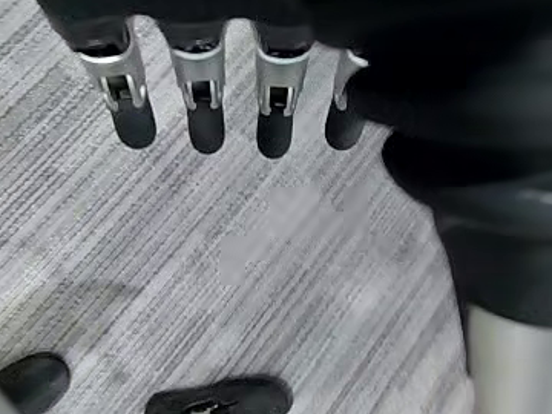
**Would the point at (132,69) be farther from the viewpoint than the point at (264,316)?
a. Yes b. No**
b. No

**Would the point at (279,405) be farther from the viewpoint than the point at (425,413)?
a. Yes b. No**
b. No

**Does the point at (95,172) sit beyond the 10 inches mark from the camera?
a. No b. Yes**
b. Yes

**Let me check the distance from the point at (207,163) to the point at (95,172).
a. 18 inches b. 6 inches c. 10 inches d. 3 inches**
b. 6 inches

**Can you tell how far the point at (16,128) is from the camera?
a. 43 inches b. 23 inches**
b. 23 inches

